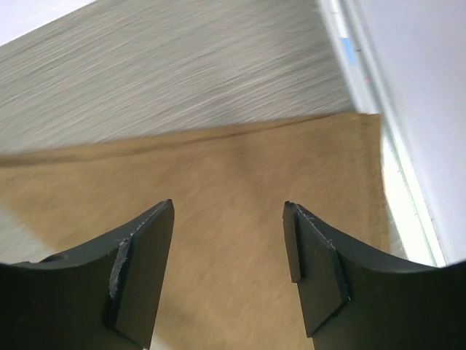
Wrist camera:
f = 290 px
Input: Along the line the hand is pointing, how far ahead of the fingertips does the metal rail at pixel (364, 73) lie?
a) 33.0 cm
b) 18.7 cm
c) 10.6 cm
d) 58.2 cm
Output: b
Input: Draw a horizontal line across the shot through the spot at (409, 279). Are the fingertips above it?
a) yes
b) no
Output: a
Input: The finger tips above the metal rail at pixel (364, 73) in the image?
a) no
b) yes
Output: a
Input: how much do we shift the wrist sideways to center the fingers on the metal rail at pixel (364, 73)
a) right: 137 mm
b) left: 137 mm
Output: a
